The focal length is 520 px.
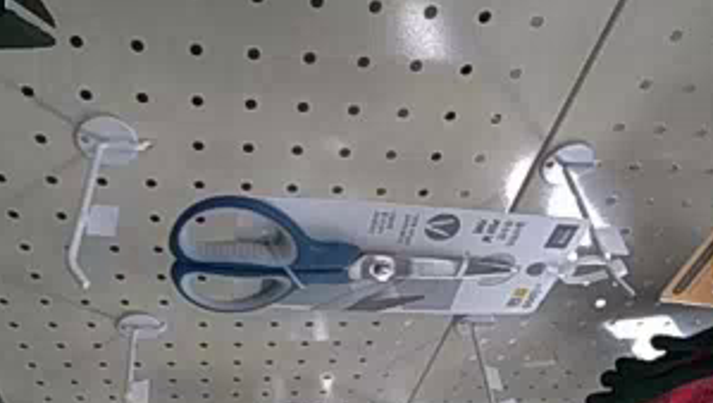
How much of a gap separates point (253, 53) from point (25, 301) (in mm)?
259

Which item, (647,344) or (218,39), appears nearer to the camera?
(218,39)

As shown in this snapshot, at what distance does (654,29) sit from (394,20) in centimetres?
14.3

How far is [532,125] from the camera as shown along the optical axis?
32.7 centimetres

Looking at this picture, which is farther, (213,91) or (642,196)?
(642,196)

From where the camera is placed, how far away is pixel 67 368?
416 millimetres

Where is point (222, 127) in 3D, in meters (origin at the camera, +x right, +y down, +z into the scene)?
(-0.076, -0.042, 0.290)

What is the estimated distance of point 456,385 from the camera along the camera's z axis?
0.542 m

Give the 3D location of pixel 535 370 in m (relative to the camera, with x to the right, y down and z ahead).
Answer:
(0.182, 0.175, 0.543)

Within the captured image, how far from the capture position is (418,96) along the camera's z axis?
30.0 cm

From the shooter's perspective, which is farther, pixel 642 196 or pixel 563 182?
pixel 642 196

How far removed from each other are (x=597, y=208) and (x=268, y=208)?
26.3 centimetres

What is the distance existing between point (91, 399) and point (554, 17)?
18.97 inches

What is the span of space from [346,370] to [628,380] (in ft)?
0.762

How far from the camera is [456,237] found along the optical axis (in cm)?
25.8

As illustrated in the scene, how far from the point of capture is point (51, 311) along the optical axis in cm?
36.6

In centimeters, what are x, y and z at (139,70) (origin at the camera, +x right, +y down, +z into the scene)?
(-11.2, -6.8, 26.0)

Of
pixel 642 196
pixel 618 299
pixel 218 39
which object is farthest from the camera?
pixel 618 299

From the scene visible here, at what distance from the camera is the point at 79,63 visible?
0.825ft

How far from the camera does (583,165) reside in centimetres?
35.3

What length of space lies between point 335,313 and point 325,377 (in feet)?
0.341

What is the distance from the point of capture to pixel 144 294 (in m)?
0.370

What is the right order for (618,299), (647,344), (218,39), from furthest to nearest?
(647,344)
(618,299)
(218,39)
